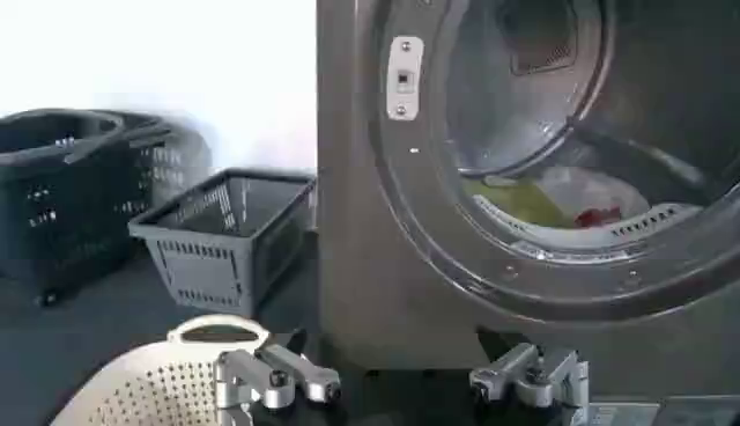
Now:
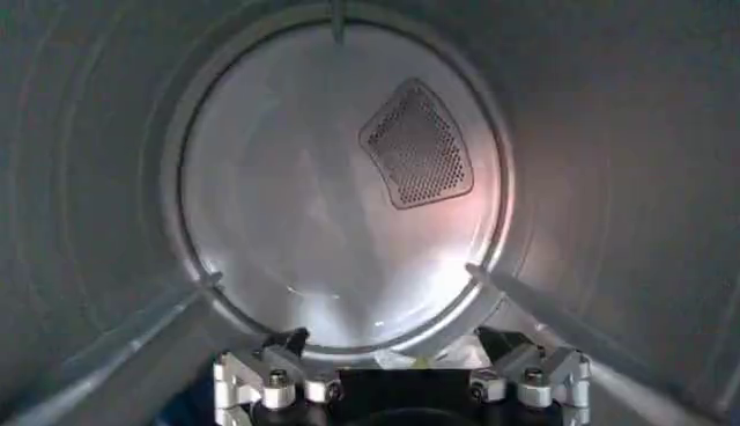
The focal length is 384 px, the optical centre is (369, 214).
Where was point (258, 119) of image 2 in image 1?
out of view
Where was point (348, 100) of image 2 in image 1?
out of view
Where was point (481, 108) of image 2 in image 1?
out of view
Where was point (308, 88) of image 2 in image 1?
out of view
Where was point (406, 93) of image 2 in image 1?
out of view
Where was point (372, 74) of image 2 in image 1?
out of view
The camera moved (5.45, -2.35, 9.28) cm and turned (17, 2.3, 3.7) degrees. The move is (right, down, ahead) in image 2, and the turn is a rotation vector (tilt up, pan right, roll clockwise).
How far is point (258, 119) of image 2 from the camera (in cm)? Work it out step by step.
Match in image 1: out of view, so can't triangulate
Depth: about 71.0 cm
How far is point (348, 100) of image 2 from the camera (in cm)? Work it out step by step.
Match in image 1: out of view, so can't triangulate
Depth: about 71.3 cm
